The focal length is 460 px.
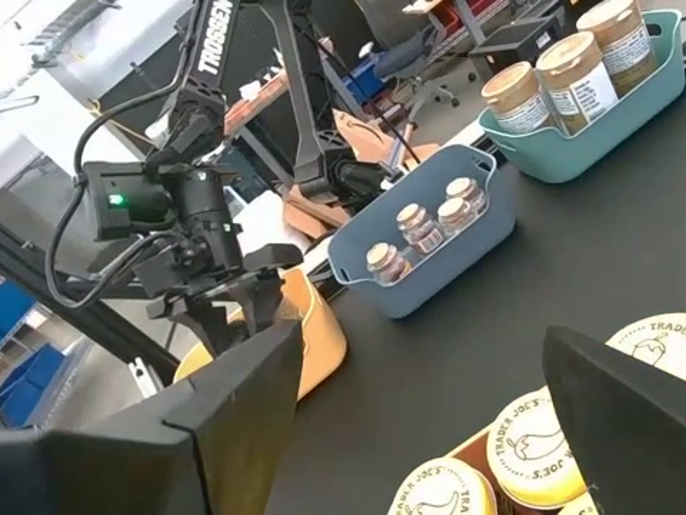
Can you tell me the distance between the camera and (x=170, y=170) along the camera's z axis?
476 millimetres

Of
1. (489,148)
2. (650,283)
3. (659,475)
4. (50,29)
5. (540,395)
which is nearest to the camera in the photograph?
(659,475)

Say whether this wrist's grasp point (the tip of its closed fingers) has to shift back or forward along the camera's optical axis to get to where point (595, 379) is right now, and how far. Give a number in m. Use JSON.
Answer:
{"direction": "back", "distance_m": 0.028}

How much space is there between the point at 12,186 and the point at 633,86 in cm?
533.7

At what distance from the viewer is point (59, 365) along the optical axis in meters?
3.95

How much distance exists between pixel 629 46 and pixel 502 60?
187.9cm

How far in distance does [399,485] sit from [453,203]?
277 millimetres

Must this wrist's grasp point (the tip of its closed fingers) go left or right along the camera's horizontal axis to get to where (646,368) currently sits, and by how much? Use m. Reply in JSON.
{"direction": "right", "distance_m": 0.032}

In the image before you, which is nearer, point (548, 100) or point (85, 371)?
point (548, 100)

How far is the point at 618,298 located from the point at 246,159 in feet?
8.12

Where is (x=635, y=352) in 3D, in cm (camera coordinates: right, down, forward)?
(12.5, 4.1, 18.6)

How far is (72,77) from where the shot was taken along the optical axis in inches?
171.76

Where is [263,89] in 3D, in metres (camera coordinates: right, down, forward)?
(-0.431, -0.925, 2.590)

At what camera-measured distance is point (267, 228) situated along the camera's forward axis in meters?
2.31

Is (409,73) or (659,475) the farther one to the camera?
(409,73)

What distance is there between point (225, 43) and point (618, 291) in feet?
1.53

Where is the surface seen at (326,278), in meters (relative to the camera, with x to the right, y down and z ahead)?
(-0.022, 0.029, 0.654)

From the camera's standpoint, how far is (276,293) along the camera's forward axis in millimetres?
478

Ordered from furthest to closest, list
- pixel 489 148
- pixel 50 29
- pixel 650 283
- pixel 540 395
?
pixel 50 29 → pixel 489 148 → pixel 650 283 → pixel 540 395

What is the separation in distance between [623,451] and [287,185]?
2691mm

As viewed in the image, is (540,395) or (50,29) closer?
(540,395)

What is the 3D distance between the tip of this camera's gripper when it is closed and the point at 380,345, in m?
0.40

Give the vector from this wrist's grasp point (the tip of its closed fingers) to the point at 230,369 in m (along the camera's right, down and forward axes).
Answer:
(-0.039, 0.000, -0.029)

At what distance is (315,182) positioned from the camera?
0.59 meters

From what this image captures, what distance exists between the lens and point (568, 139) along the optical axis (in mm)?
445

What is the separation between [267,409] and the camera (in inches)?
3.21

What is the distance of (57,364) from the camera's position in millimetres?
3947
